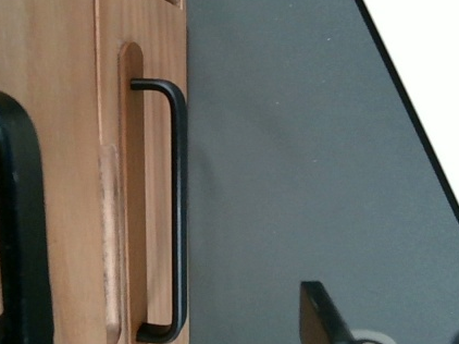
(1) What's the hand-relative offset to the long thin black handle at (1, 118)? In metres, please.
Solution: Left by 0.038 m, up by 0.066 m, back by 0.045 m
